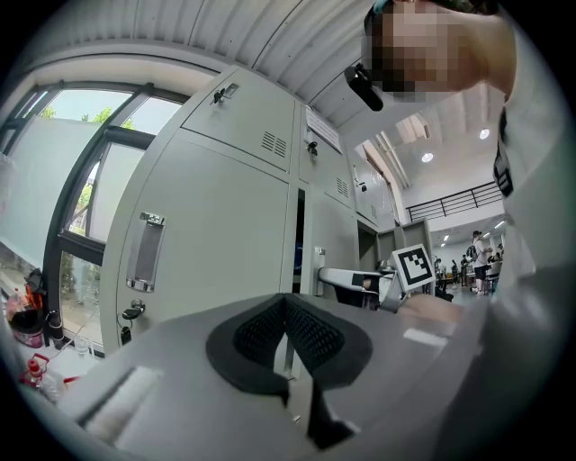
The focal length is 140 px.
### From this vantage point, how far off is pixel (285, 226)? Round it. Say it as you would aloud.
twenty-eight centimetres

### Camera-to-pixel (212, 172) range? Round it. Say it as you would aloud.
twenty-two centimetres

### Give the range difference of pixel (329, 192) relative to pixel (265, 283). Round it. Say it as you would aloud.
eighteen centimetres

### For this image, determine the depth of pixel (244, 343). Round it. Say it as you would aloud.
five centimetres

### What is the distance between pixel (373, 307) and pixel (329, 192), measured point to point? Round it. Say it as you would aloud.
thirty-three centimetres

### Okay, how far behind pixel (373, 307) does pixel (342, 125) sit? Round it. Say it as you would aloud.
one hundred twenty-three centimetres

